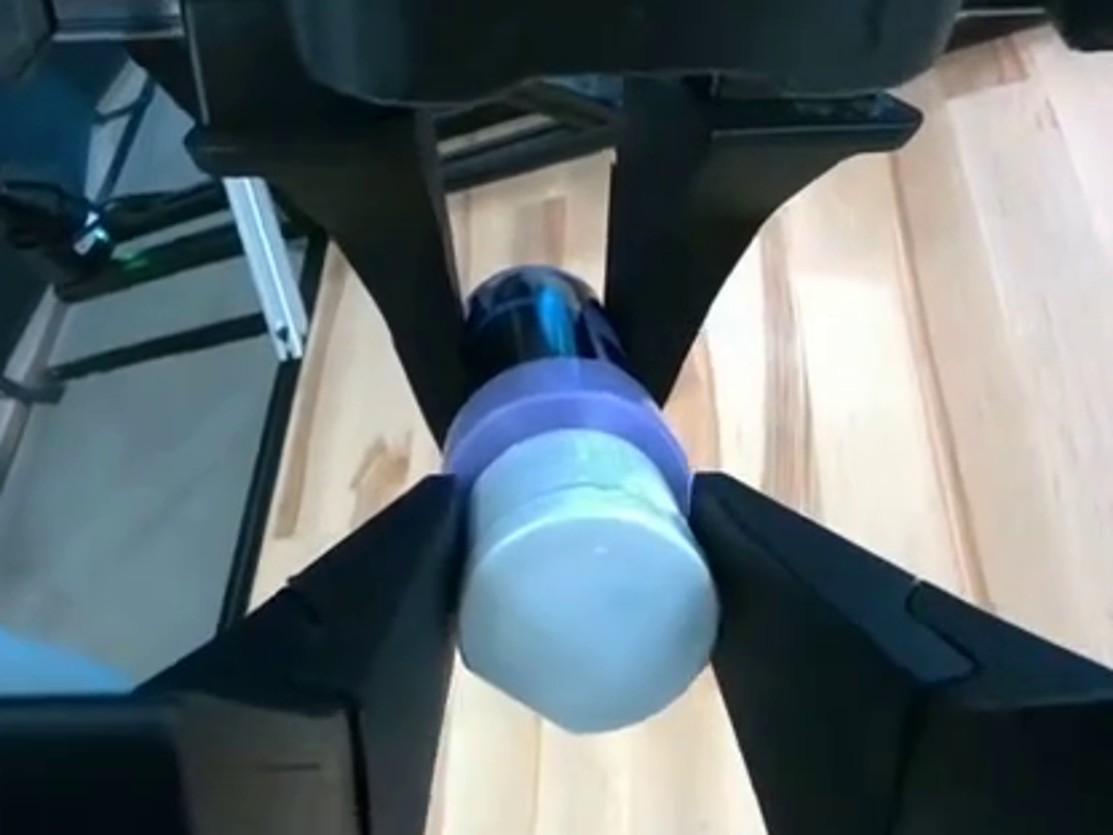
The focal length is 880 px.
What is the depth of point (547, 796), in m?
0.37
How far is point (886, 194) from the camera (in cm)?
44.5
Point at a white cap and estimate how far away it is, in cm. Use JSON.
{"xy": [589, 600], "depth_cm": 8.8}
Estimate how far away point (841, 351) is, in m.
0.41
